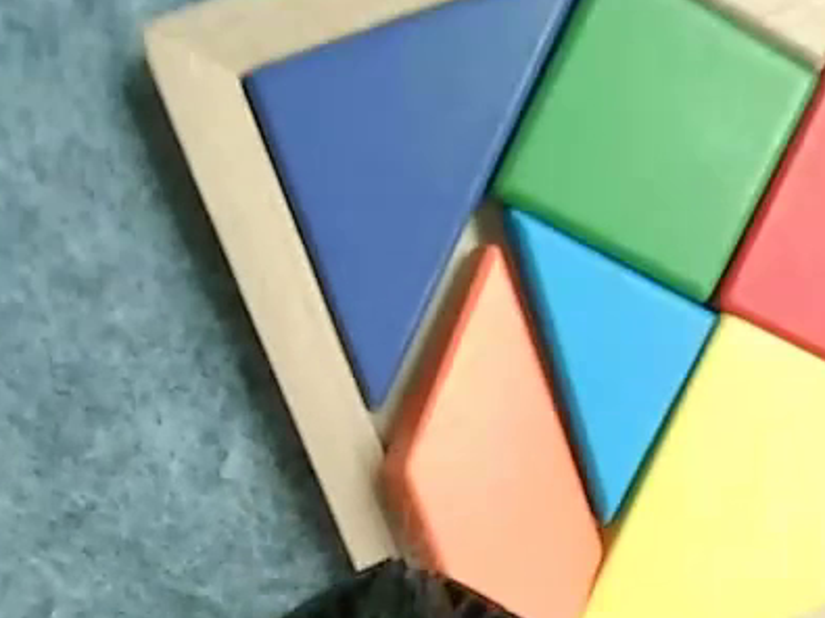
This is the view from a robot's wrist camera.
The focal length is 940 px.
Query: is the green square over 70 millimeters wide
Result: No.
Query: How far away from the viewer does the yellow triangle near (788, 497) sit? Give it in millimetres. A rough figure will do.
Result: 144 millimeters.
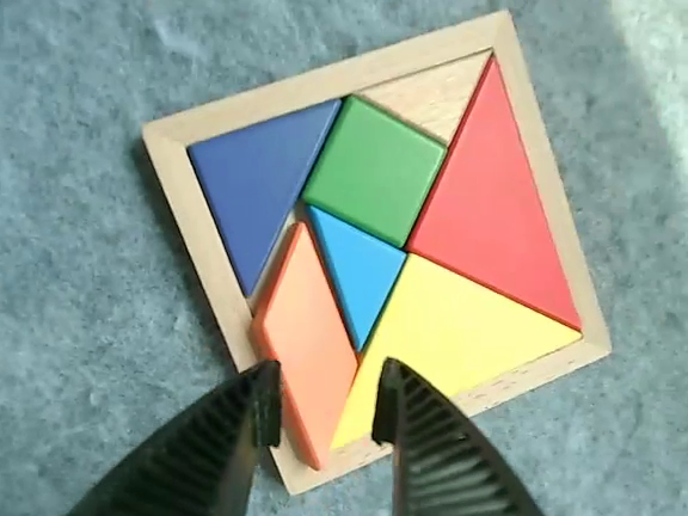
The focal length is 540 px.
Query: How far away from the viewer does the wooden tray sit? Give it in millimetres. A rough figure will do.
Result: 163 millimeters.
